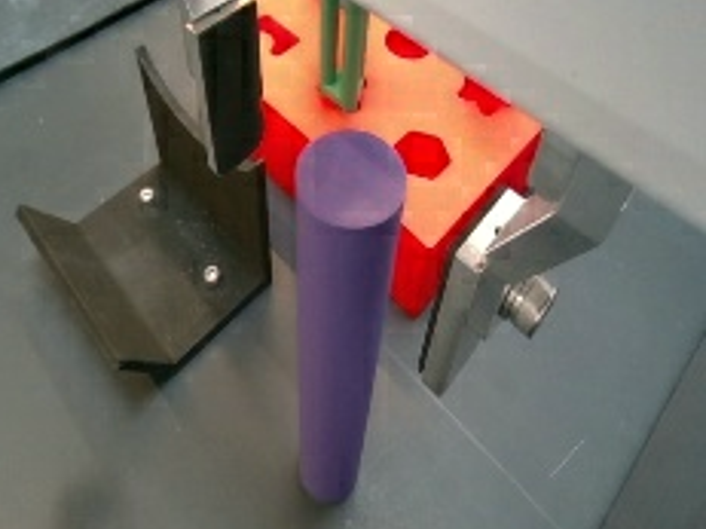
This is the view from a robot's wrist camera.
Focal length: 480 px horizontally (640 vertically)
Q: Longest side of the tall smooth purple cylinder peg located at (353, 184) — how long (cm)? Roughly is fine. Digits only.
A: 14
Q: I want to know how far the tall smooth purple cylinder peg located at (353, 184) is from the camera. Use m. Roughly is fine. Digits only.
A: 0.13
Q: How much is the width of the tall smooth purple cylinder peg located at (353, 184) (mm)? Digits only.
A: 29
